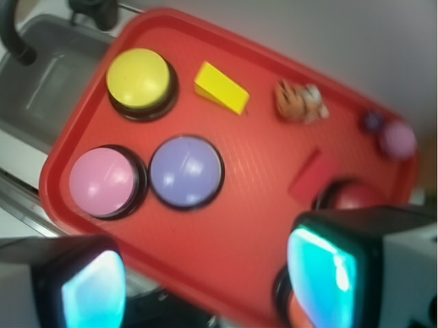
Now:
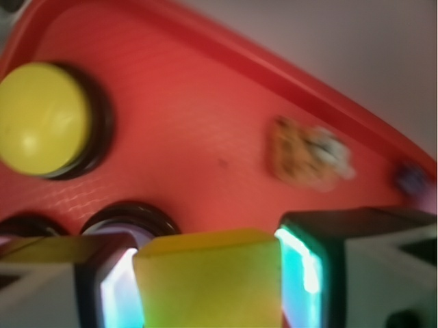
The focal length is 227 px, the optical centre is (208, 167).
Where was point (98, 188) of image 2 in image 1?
[166, 129]
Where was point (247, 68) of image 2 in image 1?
[258, 59]
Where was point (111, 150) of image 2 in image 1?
[176, 105]
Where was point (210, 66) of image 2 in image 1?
[236, 60]
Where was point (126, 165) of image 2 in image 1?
[185, 114]
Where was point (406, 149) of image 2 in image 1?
[361, 101]
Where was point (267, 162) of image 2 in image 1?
[274, 113]
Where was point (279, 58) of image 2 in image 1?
[276, 52]
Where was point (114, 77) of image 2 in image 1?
[180, 65]
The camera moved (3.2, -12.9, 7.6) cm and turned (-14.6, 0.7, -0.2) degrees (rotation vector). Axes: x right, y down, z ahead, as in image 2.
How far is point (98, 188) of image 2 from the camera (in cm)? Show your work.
Same point in image 1: (166, 129)
Lens distortion: small
Without the rotation = (166, 129) rotated by (14.6, -0.7, 0.2) degrees = (160, 65)
Shift in y = 65 − 188 = -123 px
Pixels from centre = 65 − 167 = -102 px
Depth = (focal length × move down − pixels from centre × move ahead) / shift = (227 × (-12.9) − (-102) × 7.6) / (-123) = (-2928.3 − (-775.2)) / (-123) = -2153.1 / (-123) = 17.5 cm
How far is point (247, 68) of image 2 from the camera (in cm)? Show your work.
Same point in image 1: (258, 59)
Lens distortion: small
Without the rotation = (258, 59) rotated by (14.6, -0.7, 0.2) degrees = (264, -23)
Shift in y = -23 − 68 = -91 px
Pixels from centre = -23 − 167 = -190 px
Depth = (focal length × move down − pixels from centre × move ahead) / shift = (227 × (-12.9) − (-190) × 7.6) / (-91) = (-2928.3 − (-1444)) / (-91) = -1484.3 / (-91) = 16.3 cm
